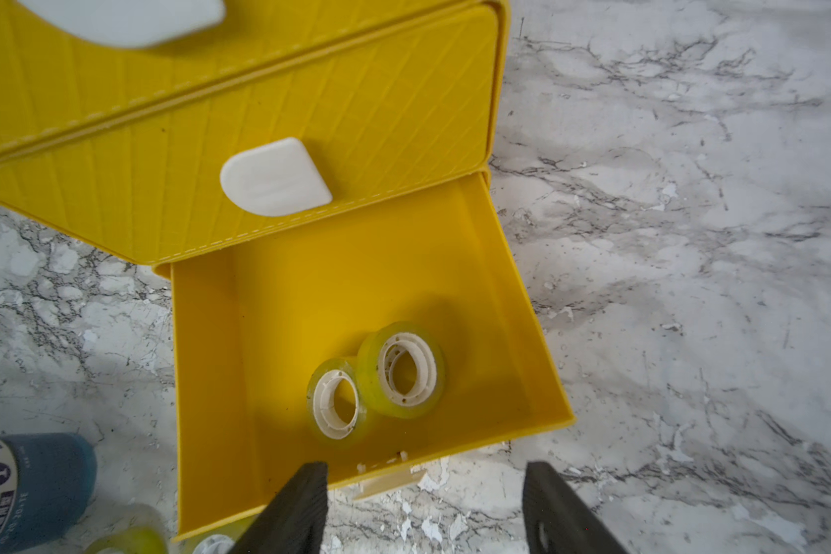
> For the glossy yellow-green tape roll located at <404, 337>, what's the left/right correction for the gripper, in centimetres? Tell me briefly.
It comes to 0.7 cm left.
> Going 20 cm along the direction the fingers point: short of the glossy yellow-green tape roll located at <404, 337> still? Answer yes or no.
no
